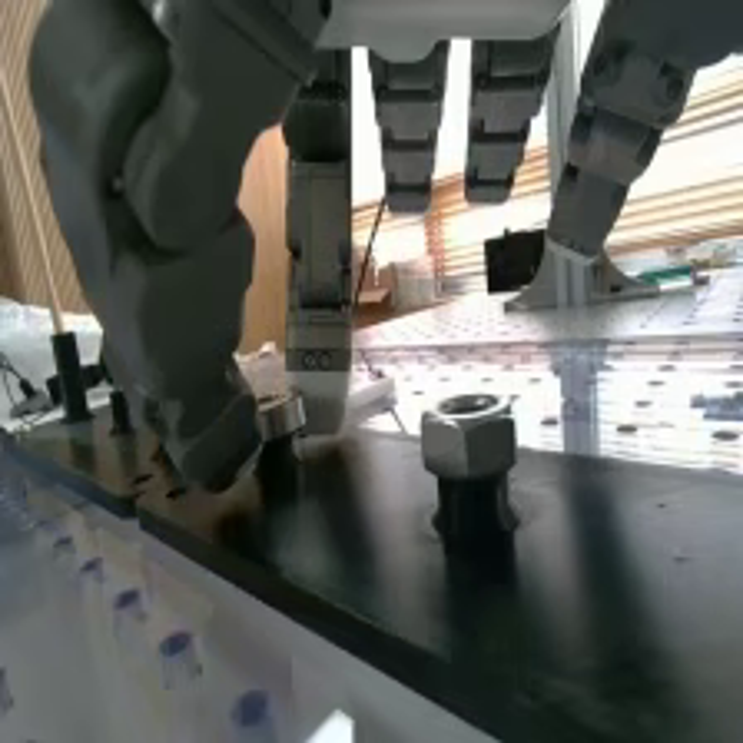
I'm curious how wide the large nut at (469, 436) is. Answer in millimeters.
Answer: 17 mm
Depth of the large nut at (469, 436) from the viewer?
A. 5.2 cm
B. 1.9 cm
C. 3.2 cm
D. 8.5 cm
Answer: D.
